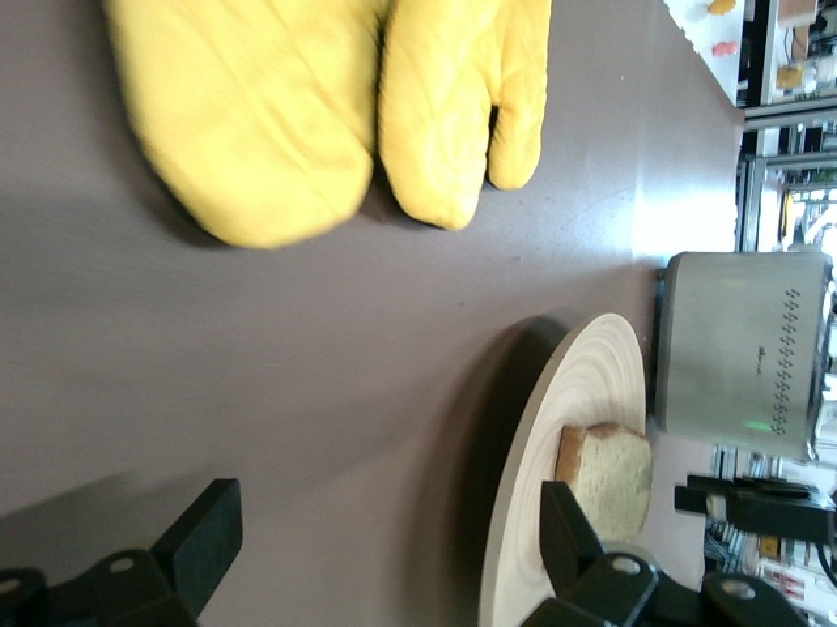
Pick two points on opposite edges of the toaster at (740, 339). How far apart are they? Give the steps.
Actual size ≈ 22.8 cm
Endpoints: (730, 444), (750, 252)
Size in the image = √((750 − 730)² + (444 − 252)²) = 193 px
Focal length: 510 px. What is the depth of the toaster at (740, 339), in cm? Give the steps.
Depth = focal length × actual size / size in the image = 510 × 22.8 / 193 = 60.2 cm
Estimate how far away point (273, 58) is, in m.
0.157
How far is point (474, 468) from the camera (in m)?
0.311
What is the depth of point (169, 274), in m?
0.154
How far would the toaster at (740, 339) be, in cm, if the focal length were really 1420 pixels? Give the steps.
Depth = focal length × actual size / size in the image = 1420 × 22.8 / 193 = 167.8 cm
